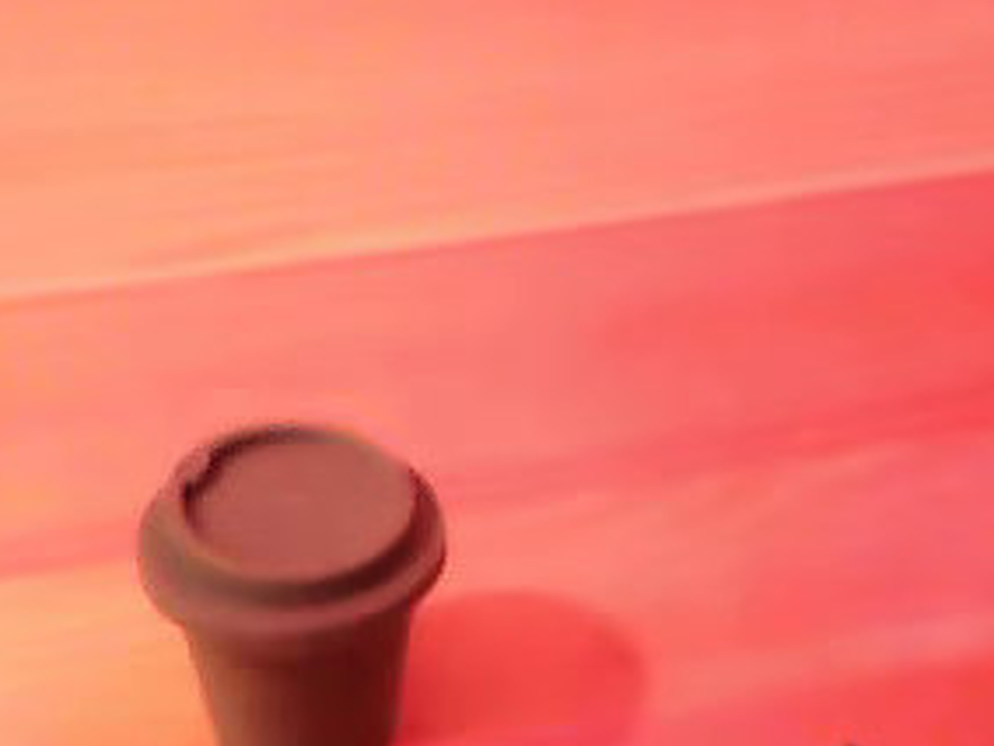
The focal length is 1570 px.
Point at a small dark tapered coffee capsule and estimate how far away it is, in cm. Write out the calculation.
Pixel: (295, 541)
Edges: (140, 568), (405, 647)
Span in the image = sqrt((405 - 140)^2 + (647 - 568)^2) = 277 px
True span ≈ 3.2 cm
Distance from the camera = focal length * true span / span in the image = 1570 * 3.2 / 277 = 18.1 cm
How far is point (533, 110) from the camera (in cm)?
29.7
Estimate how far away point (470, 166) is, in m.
0.301
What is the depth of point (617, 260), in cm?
30.4
